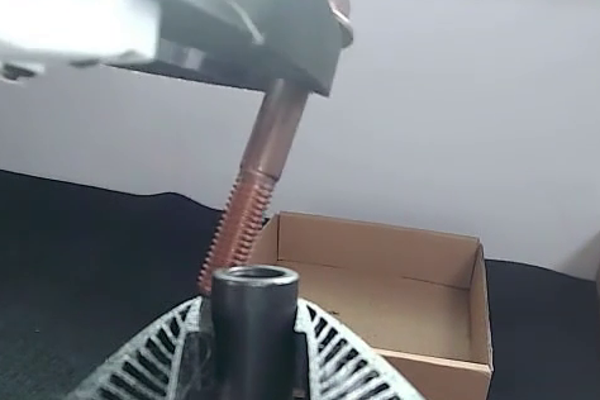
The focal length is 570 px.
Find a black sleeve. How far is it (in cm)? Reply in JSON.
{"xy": [251, 365], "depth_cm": 11.9}
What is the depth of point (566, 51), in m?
0.396
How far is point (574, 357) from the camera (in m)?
0.369
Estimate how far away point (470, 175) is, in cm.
45.2
